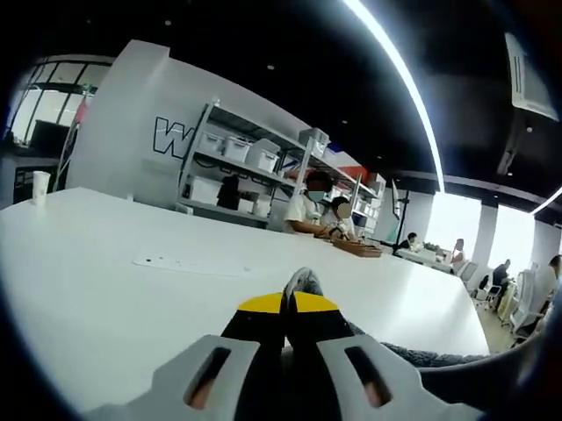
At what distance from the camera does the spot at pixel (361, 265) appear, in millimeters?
I'd estimate 836 millimeters.

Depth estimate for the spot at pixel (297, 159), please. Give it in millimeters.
That's 3260 millimeters.

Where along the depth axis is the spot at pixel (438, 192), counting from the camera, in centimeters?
Roughly 400.9 centimeters from the viewpoint.

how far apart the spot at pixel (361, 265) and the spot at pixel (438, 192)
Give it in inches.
Somewhere around 208.7 inches.

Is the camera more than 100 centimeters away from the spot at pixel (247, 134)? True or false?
true

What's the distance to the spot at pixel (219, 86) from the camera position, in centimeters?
About 224.2 centimeters.

